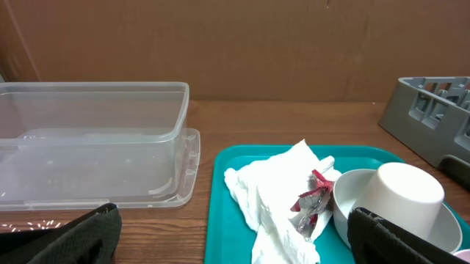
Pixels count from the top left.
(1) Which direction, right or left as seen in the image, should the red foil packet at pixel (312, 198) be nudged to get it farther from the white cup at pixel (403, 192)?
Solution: left
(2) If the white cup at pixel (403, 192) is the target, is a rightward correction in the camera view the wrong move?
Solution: no
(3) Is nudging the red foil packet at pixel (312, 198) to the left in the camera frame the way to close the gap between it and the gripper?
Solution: yes
